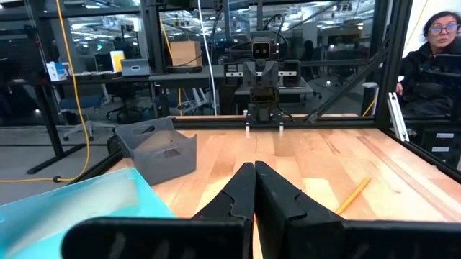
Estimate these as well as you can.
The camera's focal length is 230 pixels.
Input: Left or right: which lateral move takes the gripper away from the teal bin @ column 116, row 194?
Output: right
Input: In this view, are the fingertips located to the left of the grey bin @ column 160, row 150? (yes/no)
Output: No.
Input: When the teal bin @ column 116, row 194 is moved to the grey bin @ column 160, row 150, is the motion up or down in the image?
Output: up
